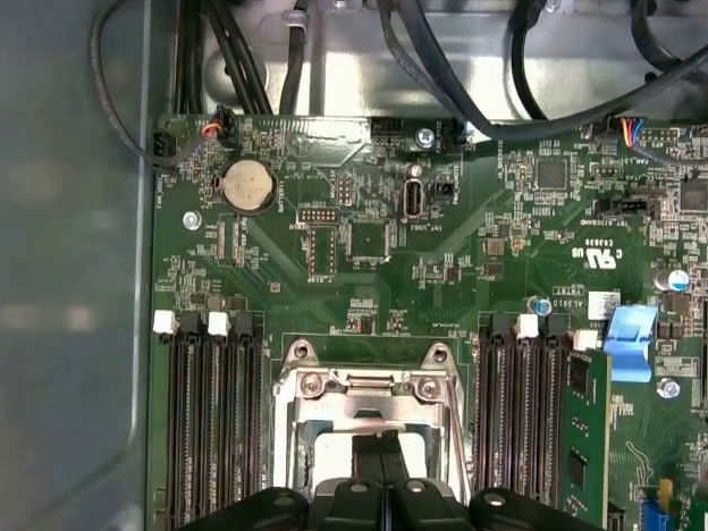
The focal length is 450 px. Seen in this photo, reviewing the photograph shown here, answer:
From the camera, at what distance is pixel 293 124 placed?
184 mm

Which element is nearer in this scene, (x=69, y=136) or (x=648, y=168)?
(x=69, y=136)

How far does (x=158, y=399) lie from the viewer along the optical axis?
18.0 centimetres

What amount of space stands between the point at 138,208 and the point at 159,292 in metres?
0.04

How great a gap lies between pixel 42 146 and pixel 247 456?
131 mm

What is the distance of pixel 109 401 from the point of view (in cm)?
15.9

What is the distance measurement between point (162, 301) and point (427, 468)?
4.92 inches

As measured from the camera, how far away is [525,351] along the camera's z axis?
17.6cm

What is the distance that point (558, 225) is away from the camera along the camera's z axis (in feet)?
0.60

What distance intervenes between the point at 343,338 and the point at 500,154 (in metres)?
0.10

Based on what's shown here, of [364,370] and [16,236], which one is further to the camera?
[364,370]

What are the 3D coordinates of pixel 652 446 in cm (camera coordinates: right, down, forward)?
(12.1, 7.3, 18.0)

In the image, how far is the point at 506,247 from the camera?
182 mm

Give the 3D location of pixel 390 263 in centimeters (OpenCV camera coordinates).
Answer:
(1.5, -0.1, 18.3)

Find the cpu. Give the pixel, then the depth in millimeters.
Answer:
(331, 460), 169 millimeters

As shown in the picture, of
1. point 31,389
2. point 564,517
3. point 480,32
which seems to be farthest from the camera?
point 480,32

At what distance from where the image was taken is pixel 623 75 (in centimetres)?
19.7

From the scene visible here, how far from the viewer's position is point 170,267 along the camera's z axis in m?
0.18
